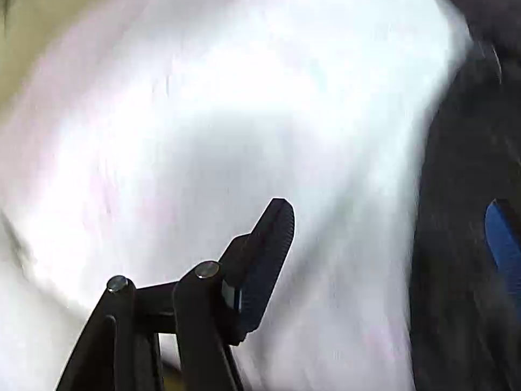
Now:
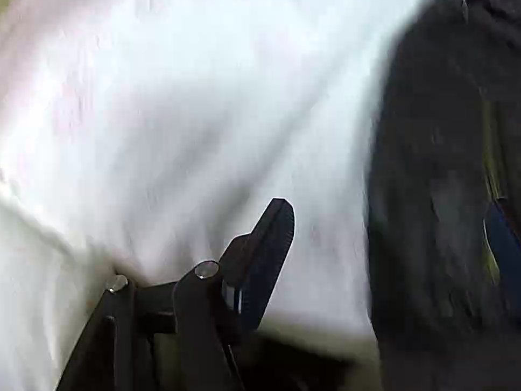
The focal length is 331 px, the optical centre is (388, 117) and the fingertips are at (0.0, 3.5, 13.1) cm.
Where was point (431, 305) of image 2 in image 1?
out of view
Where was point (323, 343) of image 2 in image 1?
out of view
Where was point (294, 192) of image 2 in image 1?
[335, 286]
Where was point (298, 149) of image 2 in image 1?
[334, 250]
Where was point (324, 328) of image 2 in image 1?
out of view
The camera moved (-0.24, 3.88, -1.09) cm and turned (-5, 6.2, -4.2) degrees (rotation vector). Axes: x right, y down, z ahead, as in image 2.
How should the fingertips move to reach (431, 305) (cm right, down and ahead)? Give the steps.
Match in image 1: out of view, so can't triangulate
Estimated depth ≈ 16.0 cm
Right of the camera ≈ 2.4 cm
Down from the camera ≈ 10.4 cm
Offset = (right, down, depth) − fingertips = (2.4, 10.4, 16.0) − (0.0, 3.5, 13.1) = (2.4, 6.9, 2.9) cm
Between the fingers? no
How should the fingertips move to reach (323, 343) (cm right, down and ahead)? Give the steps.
Match in image 1: out of view, so can't triangulate
Estimated depth ≈ 15.6 cm
Right of the camera ≈ -3.7 cm
Down from the camera ≈ 13.0 cm
Offset = (right, down, depth) − fingertips = (-3.7, 13.0, 15.6) − (0.0, 3.5, 13.1) = (-3.7, 9.5, 2.5) cm
Between the fingers? no
